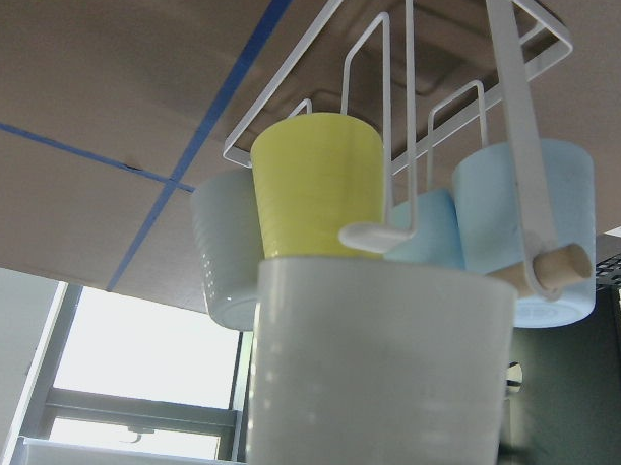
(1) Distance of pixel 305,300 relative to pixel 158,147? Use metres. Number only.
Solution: 0.334
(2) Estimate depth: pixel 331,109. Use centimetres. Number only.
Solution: 34.7
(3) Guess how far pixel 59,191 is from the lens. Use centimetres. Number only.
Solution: 48.6
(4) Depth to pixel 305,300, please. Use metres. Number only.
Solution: 0.114
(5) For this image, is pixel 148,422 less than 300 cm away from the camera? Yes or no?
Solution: yes
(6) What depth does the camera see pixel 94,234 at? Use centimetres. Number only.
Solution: 57.4
